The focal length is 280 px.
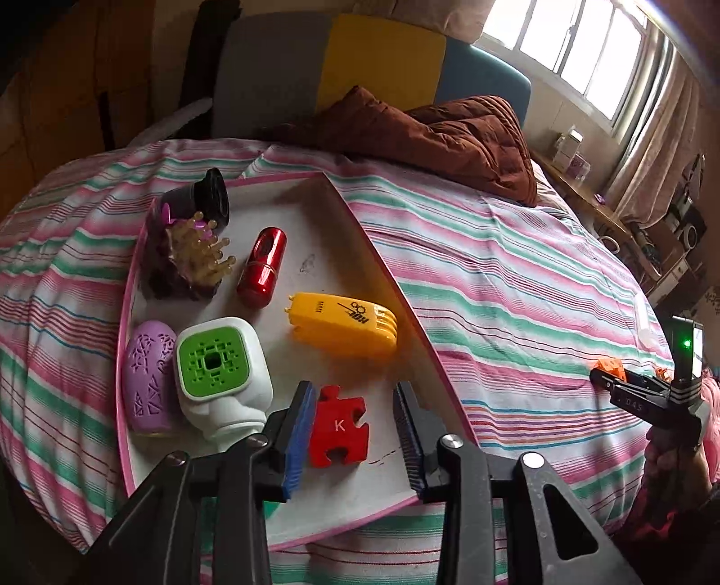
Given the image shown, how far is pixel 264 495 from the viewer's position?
6.3cm

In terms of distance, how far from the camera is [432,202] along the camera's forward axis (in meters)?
0.346

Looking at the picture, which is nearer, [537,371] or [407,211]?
[537,371]

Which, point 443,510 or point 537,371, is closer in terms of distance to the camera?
point 443,510

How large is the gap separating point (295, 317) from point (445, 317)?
123 millimetres

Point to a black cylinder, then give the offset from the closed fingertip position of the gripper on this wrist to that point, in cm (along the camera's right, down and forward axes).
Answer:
[209, 198], offset (-12.3, -13.4, 6.9)

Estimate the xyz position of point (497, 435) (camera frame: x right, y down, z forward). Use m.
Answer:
(0.104, 0.088, 0.168)

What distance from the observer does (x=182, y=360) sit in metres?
0.118

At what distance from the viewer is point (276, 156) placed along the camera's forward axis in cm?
34.1

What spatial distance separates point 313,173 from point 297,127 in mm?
163

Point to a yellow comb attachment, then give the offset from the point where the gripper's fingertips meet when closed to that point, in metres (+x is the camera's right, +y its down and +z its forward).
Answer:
(344, 326), offset (-0.005, -0.028, 0.031)

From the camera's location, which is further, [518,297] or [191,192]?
[518,297]

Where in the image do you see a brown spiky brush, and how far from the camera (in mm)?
[191, 259], 156 mm

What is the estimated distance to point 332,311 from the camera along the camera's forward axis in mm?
165

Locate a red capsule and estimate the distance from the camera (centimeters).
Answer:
[262, 267], 18.5 centimeters

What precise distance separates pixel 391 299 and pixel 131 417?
182mm

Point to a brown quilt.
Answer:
(432, 131)

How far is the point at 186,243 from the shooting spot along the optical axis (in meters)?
0.152

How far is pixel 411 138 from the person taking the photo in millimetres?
341

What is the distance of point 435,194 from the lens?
0.365 metres

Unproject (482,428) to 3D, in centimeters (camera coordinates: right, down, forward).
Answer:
(8.8, 7.8, 16.5)

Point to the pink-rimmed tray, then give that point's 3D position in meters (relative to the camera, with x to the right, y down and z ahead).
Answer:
(392, 288), at (0.027, -0.018, 0.191)

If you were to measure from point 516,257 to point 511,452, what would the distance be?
263 mm
